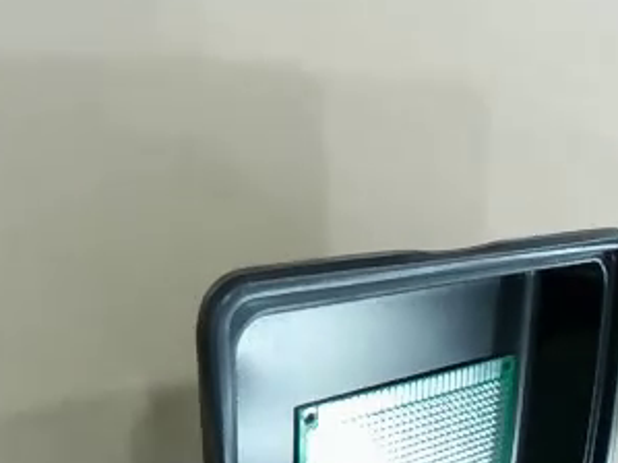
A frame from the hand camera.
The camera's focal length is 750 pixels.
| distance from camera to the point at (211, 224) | 220 millimetres |
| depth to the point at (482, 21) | 275 millimetres |
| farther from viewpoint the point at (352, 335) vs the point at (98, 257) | the point at (98, 257) |
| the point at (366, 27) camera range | 244 millimetres |
